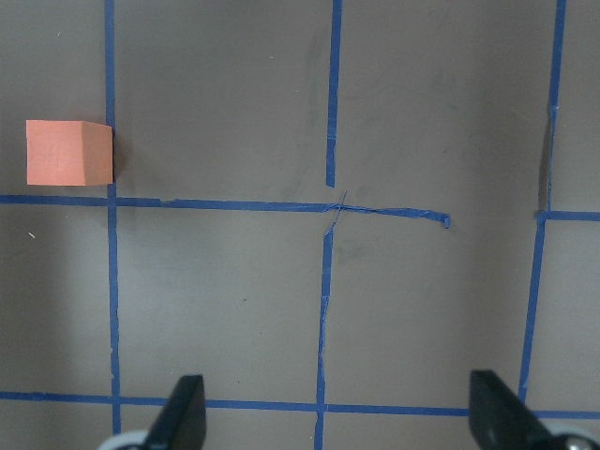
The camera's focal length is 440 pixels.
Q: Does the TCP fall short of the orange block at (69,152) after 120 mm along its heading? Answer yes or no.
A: yes
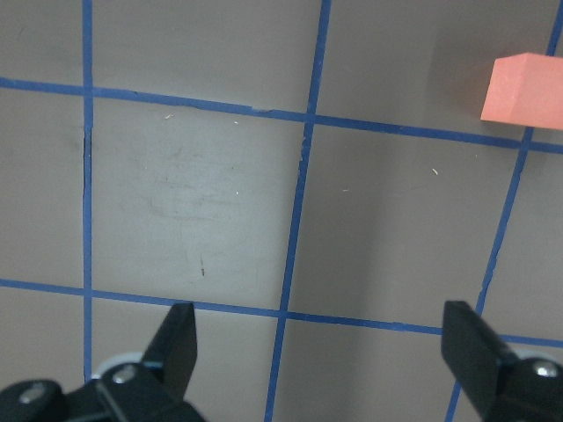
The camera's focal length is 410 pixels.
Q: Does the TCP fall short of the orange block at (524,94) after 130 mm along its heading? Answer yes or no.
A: yes
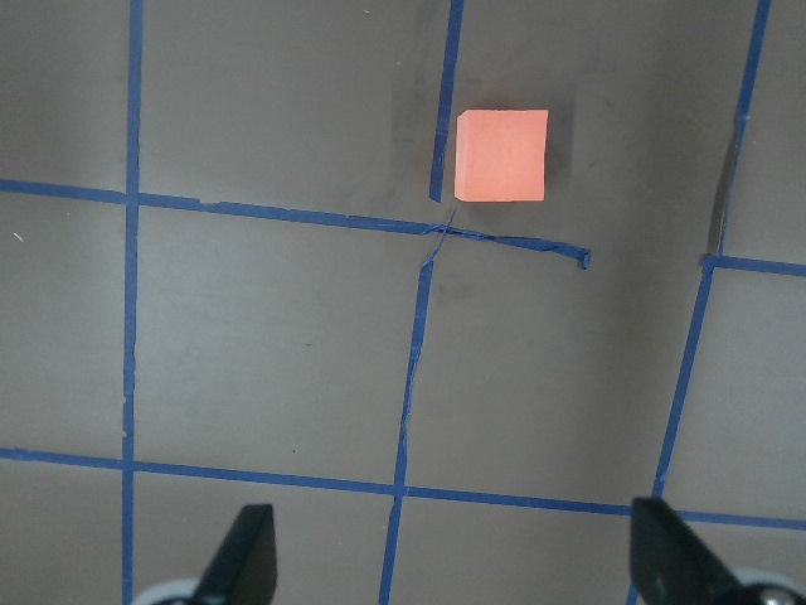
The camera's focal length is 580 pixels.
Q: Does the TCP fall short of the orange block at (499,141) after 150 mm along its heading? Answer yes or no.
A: yes
